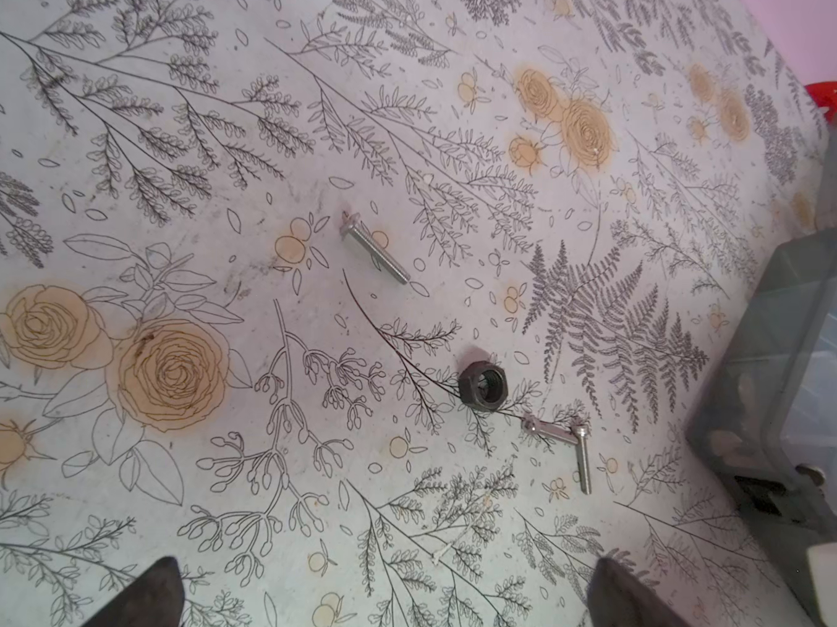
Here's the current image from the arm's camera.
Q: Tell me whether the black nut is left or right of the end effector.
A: right
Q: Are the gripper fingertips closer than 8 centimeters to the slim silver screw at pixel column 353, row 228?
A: No
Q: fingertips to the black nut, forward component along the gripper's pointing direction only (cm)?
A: 11.1
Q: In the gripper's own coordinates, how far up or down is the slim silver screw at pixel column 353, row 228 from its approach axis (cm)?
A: up by 4.6
